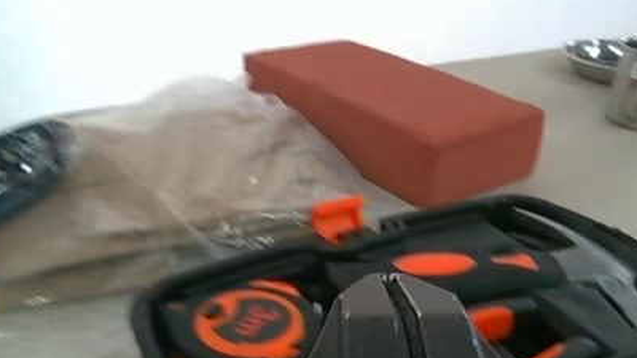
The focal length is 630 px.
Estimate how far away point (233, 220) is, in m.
0.331
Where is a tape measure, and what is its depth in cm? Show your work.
Position in the image: (254, 330)
Opposite edges: (178, 353), (318, 315)
Size in the image = √((318 − 178)² + (353 − 315)²) = 145 px
Actual size ≈ 5.9 cm
Depth = focal length × actual size ÷ size in the image = 630 × 5.9 ÷ 145 = 25.6 cm
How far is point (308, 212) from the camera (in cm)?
34.5
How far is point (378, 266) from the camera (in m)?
0.295
